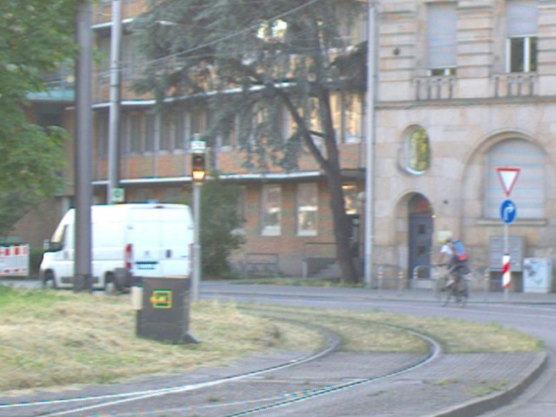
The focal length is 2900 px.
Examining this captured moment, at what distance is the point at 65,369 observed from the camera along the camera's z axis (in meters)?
29.8

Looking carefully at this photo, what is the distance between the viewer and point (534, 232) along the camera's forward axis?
69982 millimetres

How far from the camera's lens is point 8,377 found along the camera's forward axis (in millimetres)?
28492

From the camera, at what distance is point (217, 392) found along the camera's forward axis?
2958 cm

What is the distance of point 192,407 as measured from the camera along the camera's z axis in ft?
89.9
